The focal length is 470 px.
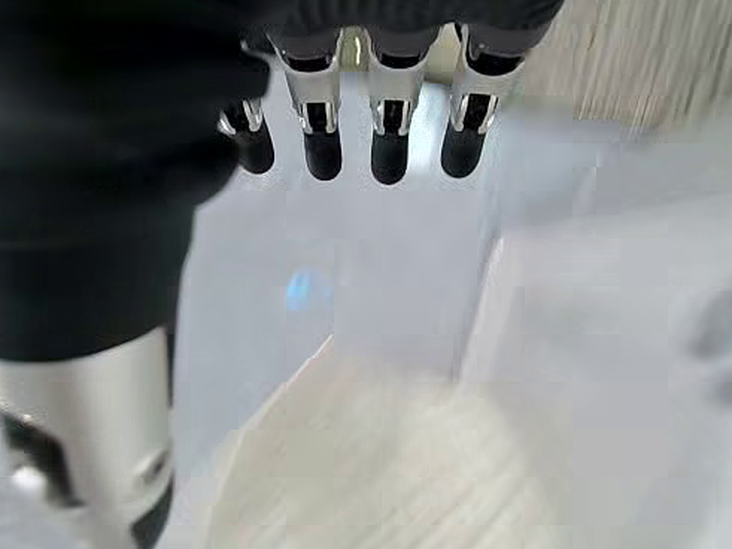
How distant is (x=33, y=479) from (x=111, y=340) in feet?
0.096

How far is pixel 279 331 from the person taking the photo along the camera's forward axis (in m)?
0.669

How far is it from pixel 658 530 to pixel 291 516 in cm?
13.3

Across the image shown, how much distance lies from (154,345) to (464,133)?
5.41 inches

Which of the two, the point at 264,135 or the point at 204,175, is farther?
the point at 264,135

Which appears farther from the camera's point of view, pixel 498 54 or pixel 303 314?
pixel 303 314

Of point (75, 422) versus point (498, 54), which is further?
point (498, 54)

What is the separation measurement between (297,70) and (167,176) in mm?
93

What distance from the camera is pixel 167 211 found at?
0.063m

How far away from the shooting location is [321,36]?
106 millimetres

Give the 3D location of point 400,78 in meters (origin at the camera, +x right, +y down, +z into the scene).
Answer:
(0.011, -0.061, 0.147)

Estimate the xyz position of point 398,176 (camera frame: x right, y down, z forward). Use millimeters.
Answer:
(14, -41, 198)

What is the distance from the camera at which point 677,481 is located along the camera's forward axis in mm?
165

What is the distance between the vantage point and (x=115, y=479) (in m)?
0.076

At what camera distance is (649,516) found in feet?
0.568

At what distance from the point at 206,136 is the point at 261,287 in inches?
24.50

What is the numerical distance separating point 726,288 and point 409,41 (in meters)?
0.146

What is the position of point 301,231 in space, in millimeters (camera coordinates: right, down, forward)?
(-90, -59, 658)

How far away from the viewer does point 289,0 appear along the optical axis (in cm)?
6.9

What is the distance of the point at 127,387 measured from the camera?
0.069m

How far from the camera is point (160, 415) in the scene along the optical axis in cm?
7.9

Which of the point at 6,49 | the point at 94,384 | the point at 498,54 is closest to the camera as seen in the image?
the point at 6,49

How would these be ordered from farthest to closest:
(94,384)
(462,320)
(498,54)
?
(462,320)
(498,54)
(94,384)
